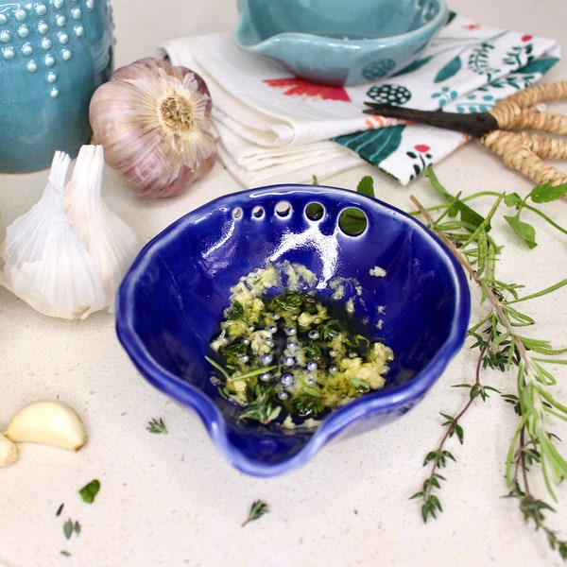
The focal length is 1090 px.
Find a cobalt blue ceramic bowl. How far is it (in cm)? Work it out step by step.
Position in the image: (317, 242)
Endpoints: (116, 318), (468, 293)
Size in pixels = √((468 - 116)² + (318 - 293)²) = 353 px
True size ≈ 13.3 cm
Distance from the camera = focal length × true size / size in pixels = 1090 × 13.3 / 353 = 41.1 cm
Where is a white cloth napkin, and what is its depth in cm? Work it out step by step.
Position in the image: (335, 119)
Endpoints: (214, 122), (557, 60)
Size in pixels = √((557 - 214)² + (122 - 60)²) = 349 px
True size ≈ 17.6 cm
Distance from the camera = focal length × true size / size in pixels = 1090 × 17.6 / 349 = 55.0 cm
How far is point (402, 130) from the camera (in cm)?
53.6
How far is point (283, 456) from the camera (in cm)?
34.7
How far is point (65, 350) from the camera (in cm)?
42.8
